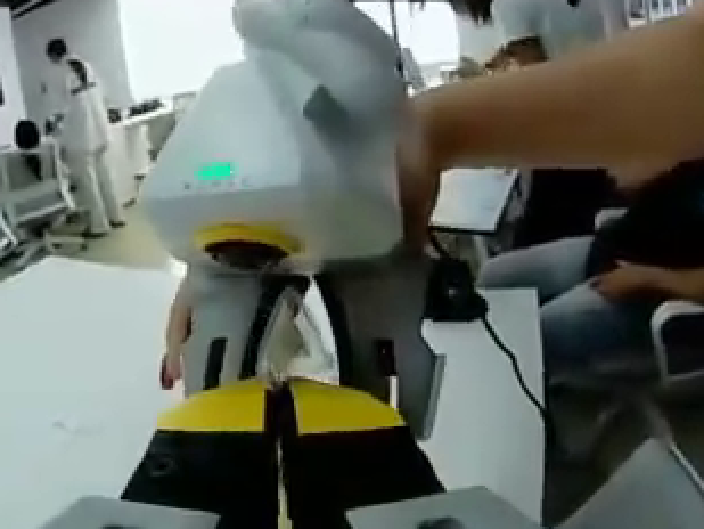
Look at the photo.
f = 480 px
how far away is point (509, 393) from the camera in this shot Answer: 59.1 centimeters
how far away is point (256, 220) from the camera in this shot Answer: 12.1 centimeters
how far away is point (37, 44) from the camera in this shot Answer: 502.1 centimeters
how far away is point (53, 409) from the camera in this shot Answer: 59.7 centimeters
